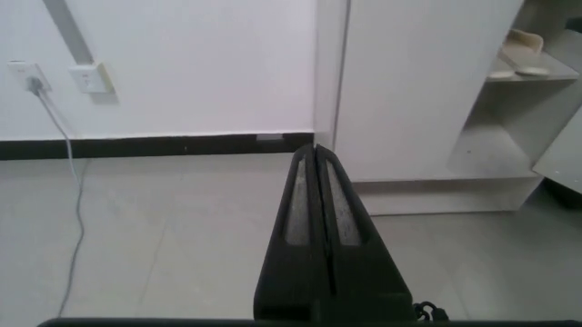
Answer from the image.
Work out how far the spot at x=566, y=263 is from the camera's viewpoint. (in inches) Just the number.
25.3
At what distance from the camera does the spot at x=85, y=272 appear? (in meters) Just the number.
0.627
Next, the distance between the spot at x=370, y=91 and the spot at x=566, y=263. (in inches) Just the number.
23.6
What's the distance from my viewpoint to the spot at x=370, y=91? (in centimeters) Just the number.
47.9
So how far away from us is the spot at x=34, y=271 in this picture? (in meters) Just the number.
0.630
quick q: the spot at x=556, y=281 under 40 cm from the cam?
No
